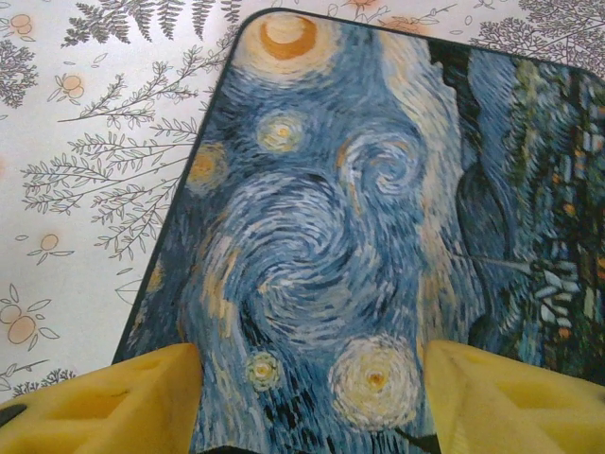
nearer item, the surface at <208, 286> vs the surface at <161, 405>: surface at <161, 405>
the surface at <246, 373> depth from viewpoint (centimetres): 16.4
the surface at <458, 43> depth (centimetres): 21.8
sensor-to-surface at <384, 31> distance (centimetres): 22.1
